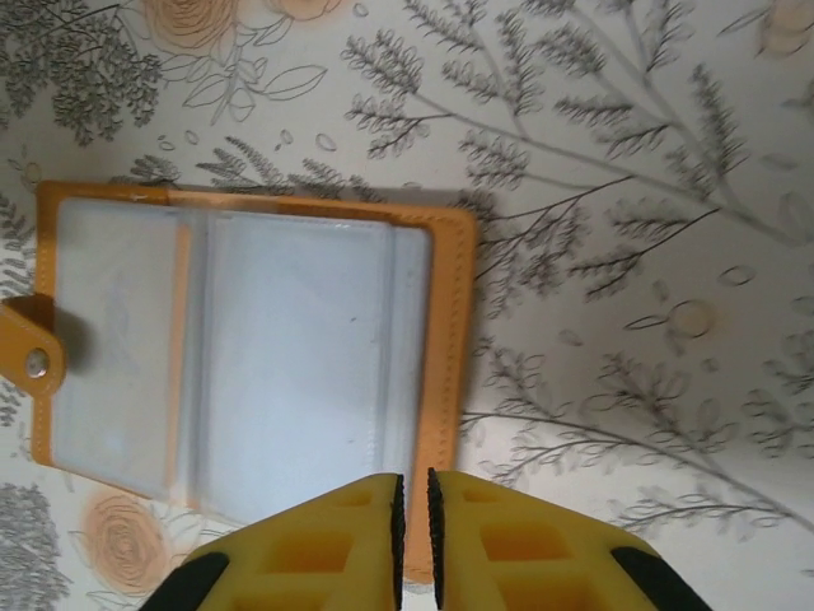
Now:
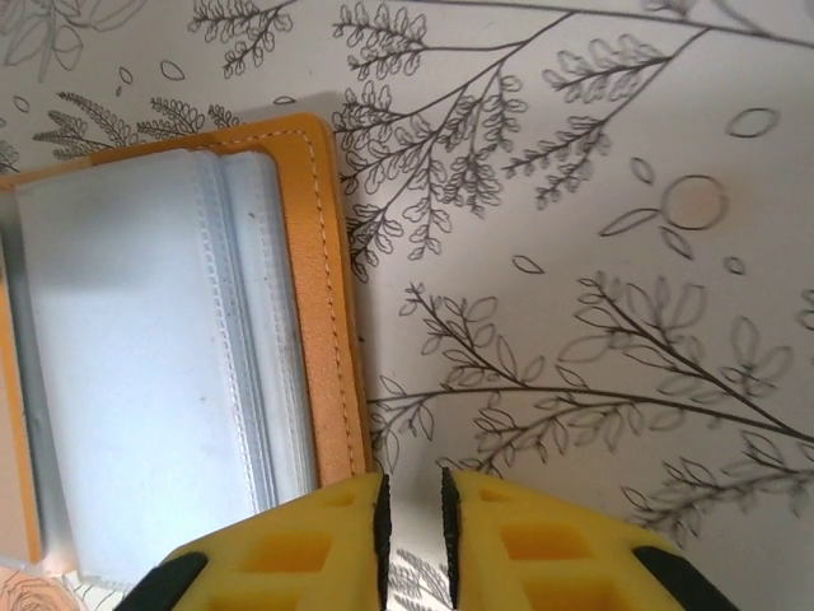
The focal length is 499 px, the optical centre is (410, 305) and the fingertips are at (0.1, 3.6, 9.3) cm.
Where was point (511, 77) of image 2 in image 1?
[583, 208]
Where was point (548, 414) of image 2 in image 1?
[568, 442]
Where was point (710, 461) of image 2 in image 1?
[672, 490]
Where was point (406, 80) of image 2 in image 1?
[507, 193]
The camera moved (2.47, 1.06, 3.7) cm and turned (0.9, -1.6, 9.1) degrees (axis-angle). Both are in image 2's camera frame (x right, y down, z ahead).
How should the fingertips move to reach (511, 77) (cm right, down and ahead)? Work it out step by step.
Match in image 1: (583, 208)
Lens distortion: small
Corrected for the turn = (583, 208) rotated by (-0.9, 1.6, -9.1) degrees = (581, 188)
Shift in y = 188 - 77 = 111 px
Pixels from centre = 188 - 305 = -117 px
Depth = (focal length × move down - pixels from centre × move ahead) / shift = (499 × 1.06 - (-117) × 3.7) / 111 = (528.94 - (-432.9)) / 111 = 961.84 / 111 = 8.7 cm
Right of the camera = (x - centre x) × depth / focal length = (511 - 410) × 8.7 / 499 = 1.8 cm
Down from the camera = (y - centre y) × depth / focal length = (77 - 305) × 8.7 / 499 = -4.0 cm
Offset = (right, down, depth) - fingertips = (1.8, -4.0, 8.7) - (0.1, 3.6, 9.3) = (1.7, -7.6, -0.6) cm
Would closing now pinch that exact spot? no
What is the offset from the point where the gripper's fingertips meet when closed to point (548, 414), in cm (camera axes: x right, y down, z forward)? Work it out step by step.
Match in image 1: (568, 442)
Lens distortion: small
Corrected for the turn = (568, 442) rotated by (-0.9, 1.6, -9.1) degrees = (605, 424)
Shift in x = 605 - 548 = 57 px
Pixels from centre = 605 - 410 = 195 px
Depth = (focal length × move right - pixels from centre × move ahead) / shift = (499 × 2.47 - 195 × 3.7) / 57 = (1232.53 - 721.5) / 57 = 511.03 / 57 = 9.0 cm
Right of the camera = (x - centre x) × depth / focal length = (548 - 410) × 9.0 / 499 = 2.5 cm
Down from the camera = (y - centre y) × depth / focal length = (414 - 305) × 9.0 / 499 = 2.0 cm
Offset = (right, down, depth) - fingertips = (2.5, 2.0, 9.0) - (0.1, 3.6, 9.3) = (2.4, -1.6, -0.3) cm
Would closing now pinch that exact spot? maybe
